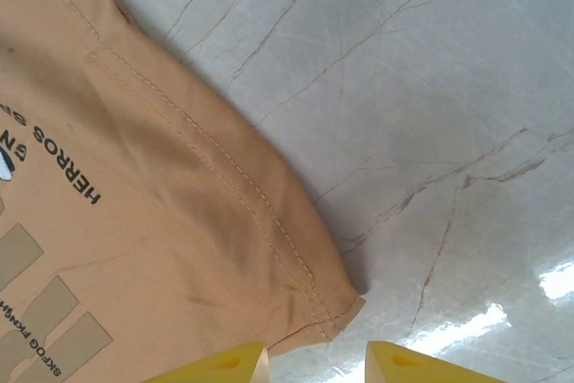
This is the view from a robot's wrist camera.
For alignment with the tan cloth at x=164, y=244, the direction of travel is left.
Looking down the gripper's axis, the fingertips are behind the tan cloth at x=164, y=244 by 5.8 cm.
